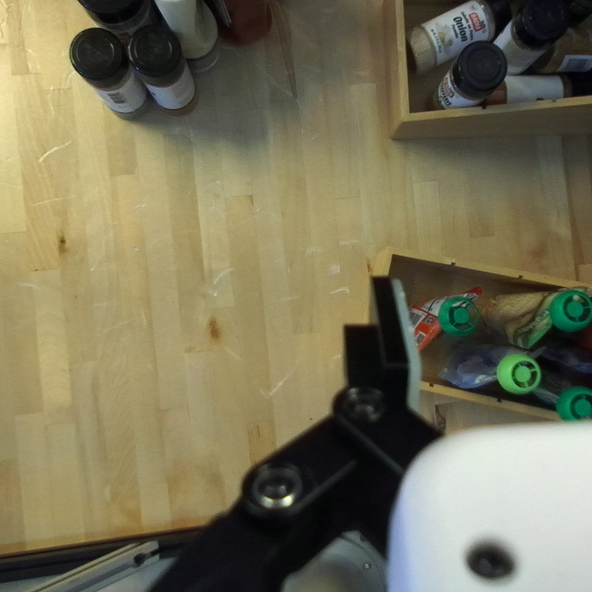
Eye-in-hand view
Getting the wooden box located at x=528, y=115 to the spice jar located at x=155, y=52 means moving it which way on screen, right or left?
left
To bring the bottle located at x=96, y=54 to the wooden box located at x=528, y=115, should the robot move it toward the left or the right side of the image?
right
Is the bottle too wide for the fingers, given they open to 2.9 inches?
no
